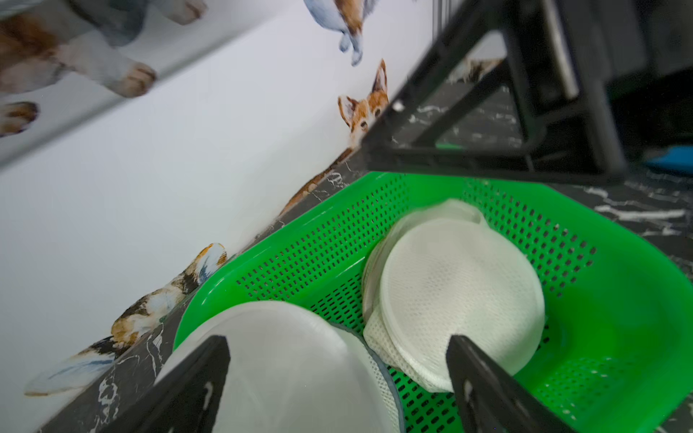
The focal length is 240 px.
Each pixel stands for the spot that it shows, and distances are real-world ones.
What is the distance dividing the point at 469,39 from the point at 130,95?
35.1cm

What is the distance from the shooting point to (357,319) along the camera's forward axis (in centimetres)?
29.6

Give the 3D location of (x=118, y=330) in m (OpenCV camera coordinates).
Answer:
(-0.333, 0.169, 0.366)

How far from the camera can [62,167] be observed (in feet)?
0.856

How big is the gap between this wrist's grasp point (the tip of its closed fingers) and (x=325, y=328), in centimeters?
7.2

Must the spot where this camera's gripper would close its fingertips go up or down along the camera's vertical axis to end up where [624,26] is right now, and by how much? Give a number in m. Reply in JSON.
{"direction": "up", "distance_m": 0.099}

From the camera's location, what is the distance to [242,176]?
0.402m

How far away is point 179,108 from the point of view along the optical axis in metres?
0.312

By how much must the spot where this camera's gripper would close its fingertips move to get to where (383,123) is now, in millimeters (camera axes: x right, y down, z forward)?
(18, -85, 6)

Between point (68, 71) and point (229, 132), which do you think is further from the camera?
point (229, 132)

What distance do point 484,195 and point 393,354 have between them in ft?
0.654

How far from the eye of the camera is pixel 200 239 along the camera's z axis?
0.396 m

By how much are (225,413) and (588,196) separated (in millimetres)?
458

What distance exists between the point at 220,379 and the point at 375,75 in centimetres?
54.8

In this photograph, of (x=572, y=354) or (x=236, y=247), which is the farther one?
(x=236, y=247)

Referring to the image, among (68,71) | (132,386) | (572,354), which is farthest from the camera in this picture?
(132,386)

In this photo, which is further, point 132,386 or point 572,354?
point 132,386

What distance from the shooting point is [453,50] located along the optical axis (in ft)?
0.267

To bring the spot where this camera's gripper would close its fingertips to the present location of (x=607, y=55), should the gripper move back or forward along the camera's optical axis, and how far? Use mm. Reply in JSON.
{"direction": "back", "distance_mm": 26}

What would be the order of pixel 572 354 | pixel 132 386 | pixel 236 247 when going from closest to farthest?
pixel 572 354
pixel 132 386
pixel 236 247

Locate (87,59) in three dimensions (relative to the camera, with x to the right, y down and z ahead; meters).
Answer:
(-0.256, -0.145, 0.246)

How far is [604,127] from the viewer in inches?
2.74

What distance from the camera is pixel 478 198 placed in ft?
0.976

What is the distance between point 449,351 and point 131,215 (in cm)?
39.2

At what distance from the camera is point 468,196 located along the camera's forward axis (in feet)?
1.016

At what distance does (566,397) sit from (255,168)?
1.419 ft

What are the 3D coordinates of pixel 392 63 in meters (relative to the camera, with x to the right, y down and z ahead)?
(0.118, -0.305, 0.531)
